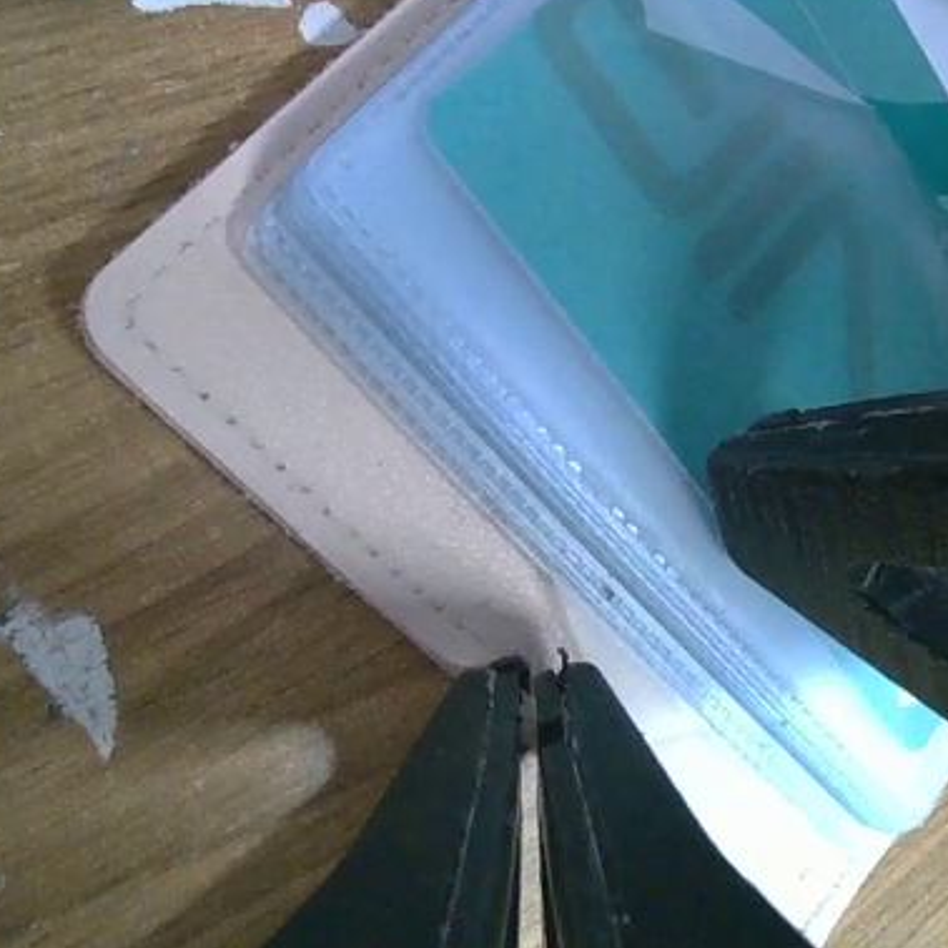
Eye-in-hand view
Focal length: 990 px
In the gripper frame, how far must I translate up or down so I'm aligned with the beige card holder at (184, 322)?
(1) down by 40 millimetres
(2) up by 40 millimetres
(2) up by 40 millimetres
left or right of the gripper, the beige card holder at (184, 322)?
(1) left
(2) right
(1) left
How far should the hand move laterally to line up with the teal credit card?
Right by 18 millimetres.
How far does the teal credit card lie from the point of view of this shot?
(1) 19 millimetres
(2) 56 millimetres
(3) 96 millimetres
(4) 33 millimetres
(3) 96 millimetres
